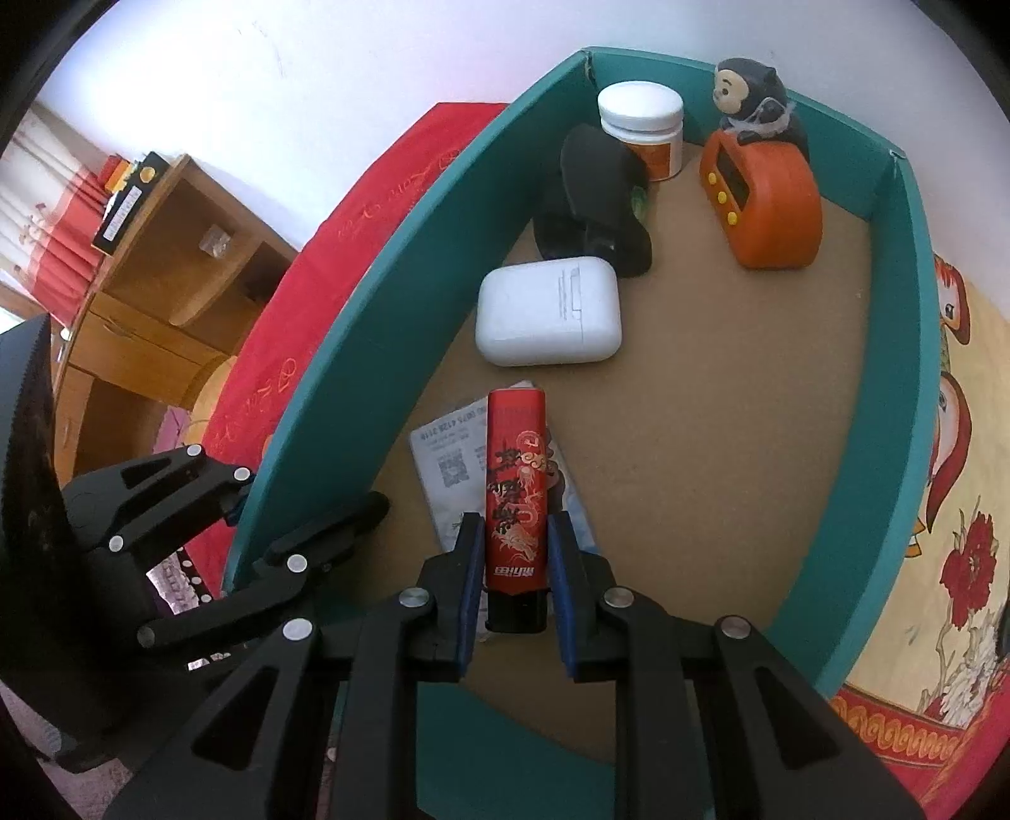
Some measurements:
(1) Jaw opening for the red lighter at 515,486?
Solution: 17 millimeters
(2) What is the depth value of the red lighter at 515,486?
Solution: 110 millimeters
